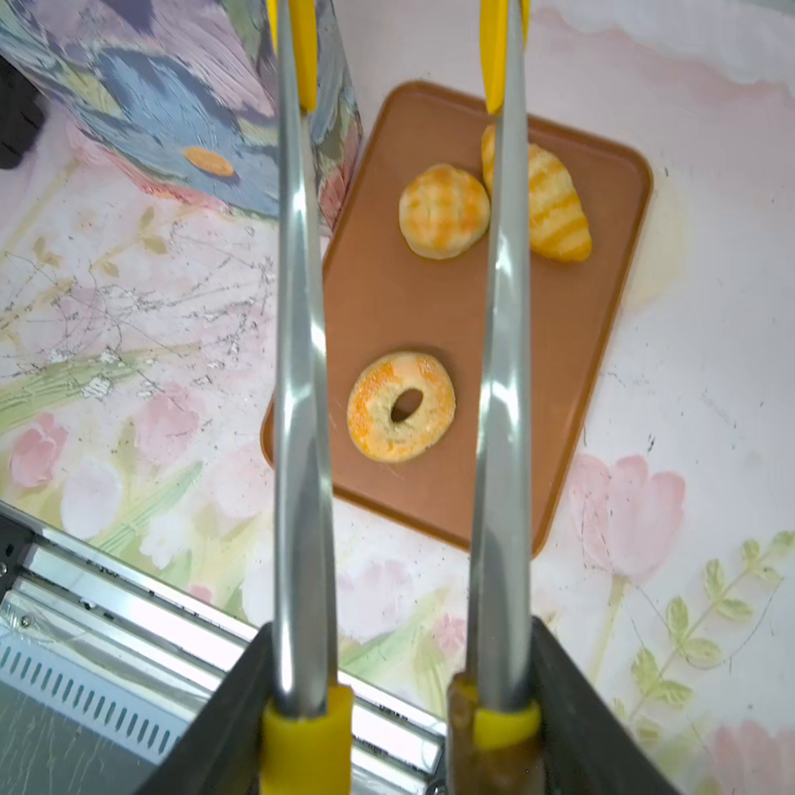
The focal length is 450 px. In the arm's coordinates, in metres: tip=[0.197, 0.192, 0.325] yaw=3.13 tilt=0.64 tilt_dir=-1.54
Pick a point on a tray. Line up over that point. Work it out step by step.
Tray: pixel (427, 303)
Where the gripper would land: (408, 516)
Offset right in the picture ≈ 0.017 m
Offset up in the picture ≈ 0.183 m
Picture right, in the arm's axes = (cos(yaw), sin(yaw)) = (cos(3.13), sin(3.13)) = (-1.000, 0.012)
Picture up, in the arm's axes = (-sin(yaw), cos(yaw)) = (-0.012, -1.000)
Move = offset right × picture right + offset up × picture up = 0.017 × (-1.000, 0.012) + 0.183 × (-0.012, -1.000) = (-0.019, -0.183) m
Target = tip + move = (0.197, 0.192) + (-0.019, -0.183) = (0.178, 0.009) m
Length of the move = √((-0.019)² + (-0.183)²) = 0.184 m
Lined up before moving (within 0.02 m)? 0.184 ≥ 0.02, so no
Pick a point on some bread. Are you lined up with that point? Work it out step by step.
Bread: pixel (444, 211)
Where the gripper would land: (408, 516)
Offset right in the picture ≈ 0.029 m
Offset up in the picture ≈ 0.241 m
Picture right, in the arm's axes = (cos(yaw), sin(yaw)) = (cos(3.13), sin(3.13)) = (-1.000, 0.012)
Picture up, in the arm's axes = (-sin(yaw), cos(yaw)) = (-0.012, -1.000)
Move = offset right × picture right + offset up × picture up = 0.029 × (-1.000, 0.012) + 0.241 × (-0.012, -1.000) = (-0.032, -0.241) m
Target = tip + move = (0.197, 0.192) + (-0.032, -0.241) = (0.165, -0.049) m
Length of the move = √((-0.032)² + (-0.241)²) = 0.243 m
Lined up (within 0.02 m)? 0.243 ≥ 0.02, so no
